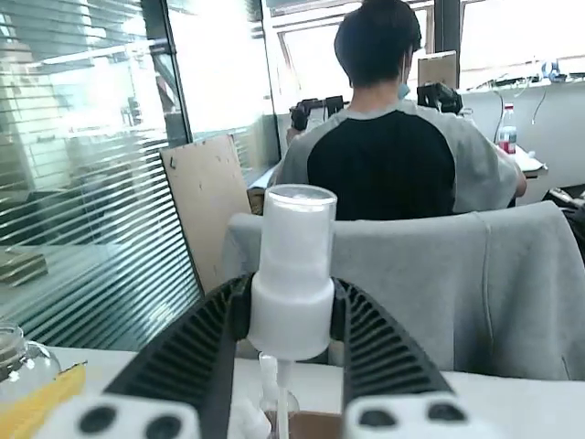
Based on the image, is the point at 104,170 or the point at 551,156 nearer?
the point at 104,170

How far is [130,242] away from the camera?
1.23 meters

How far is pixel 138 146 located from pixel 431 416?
53.14 inches

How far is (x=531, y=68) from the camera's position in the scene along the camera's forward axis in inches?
84.29

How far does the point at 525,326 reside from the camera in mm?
560

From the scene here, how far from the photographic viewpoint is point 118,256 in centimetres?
118.0

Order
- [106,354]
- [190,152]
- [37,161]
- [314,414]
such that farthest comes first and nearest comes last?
[190,152], [37,161], [106,354], [314,414]

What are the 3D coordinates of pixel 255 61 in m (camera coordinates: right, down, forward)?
(-0.239, -0.844, 2.207)

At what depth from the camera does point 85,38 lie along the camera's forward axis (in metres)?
1.12

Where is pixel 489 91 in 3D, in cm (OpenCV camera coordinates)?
(100.9, -68.6, 220.4)

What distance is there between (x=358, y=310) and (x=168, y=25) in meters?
1.61

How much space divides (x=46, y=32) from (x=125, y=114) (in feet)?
0.97

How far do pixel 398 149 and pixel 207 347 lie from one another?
2.679 ft

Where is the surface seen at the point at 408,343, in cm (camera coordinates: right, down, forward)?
(2.6, 3.0, 9.9)

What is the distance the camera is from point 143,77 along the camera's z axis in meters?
1.33

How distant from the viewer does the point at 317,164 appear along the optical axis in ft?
2.95

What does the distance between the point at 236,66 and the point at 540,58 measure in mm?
1574

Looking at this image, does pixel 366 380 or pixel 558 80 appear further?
pixel 558 80

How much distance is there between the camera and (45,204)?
0.97 m

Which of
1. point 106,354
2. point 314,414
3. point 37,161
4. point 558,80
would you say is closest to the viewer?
point 314,414

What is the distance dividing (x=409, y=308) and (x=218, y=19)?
1692 millimetres

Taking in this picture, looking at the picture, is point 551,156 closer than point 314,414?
No

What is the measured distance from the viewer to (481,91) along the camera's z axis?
221.0 cm
